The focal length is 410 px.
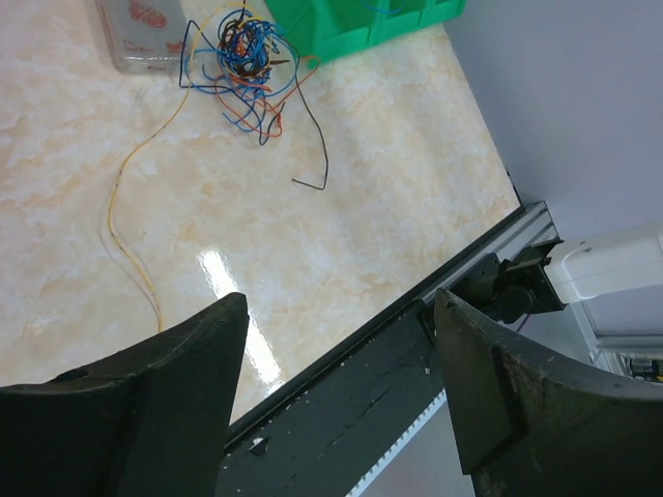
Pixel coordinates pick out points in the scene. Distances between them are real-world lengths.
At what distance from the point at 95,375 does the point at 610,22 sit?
2.488 feet

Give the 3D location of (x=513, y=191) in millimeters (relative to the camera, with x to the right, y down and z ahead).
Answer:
(314, -103, 717)

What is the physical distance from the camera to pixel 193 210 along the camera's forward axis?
0.387 m

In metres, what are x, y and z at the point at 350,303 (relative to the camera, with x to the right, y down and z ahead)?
(0.016, 0.064, 0.472)

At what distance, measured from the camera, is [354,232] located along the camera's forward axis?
1.622 feet

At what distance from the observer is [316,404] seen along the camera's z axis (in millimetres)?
420

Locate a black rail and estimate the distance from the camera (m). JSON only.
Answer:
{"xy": [393, 361], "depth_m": 0.486}

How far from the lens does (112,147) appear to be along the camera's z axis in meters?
0.356

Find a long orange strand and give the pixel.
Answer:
[113,205]

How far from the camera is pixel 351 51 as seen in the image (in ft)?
1.687

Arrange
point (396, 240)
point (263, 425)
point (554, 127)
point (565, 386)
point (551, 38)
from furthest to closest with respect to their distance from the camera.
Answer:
point (554, 127) > point (551, 38) > point (396, 240) > point (263, 425) > point (565, 386)

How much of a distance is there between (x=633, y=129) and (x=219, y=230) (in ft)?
2.078

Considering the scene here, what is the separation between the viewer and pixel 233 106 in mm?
432

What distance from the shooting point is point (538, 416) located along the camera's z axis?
6.9 centimetres

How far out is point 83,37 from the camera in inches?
14.17

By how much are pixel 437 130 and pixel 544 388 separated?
60.7cm

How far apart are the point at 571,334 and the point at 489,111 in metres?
0.433

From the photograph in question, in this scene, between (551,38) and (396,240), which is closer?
(396,240)

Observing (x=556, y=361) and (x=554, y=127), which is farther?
(x=554, y=127)
